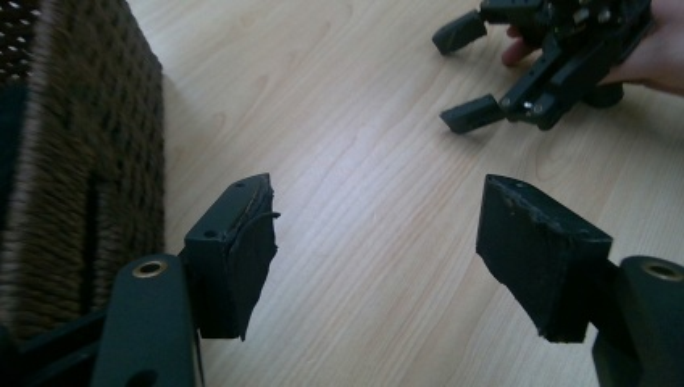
As for the spot at (x=157, y=34) and the spot at (x=662, y=236), the farther away is the spot at (x=157, y=34).
The real-world distance between the spot at (x=65, y=224) and the spot at (x=555, y=145) is approximately 312 mm.
For the spot at (x=94, y=183) versus the spot at (x=191, y=165), closer to the camera is the spot at (x=94, y=183).
The distance from the camera to the spot at (x=208, y=166) comes out to 251 mm.
Out of the spot at (x=65, y=224) and the spot at (x=555, y=145), the one further from the camera is the spot at (x=555, y=145).
The Euclidean distance from the spot at (x=157, y=34) to the spot at (x=208, y=166) measures 148 mm.
